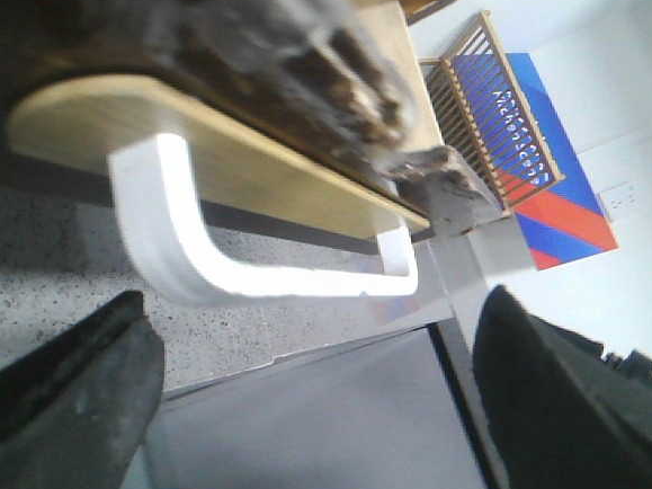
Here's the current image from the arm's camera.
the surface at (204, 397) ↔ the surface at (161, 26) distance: 27.8 cm
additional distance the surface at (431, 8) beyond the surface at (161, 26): 26.2 cm
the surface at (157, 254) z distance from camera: 9.8 cm
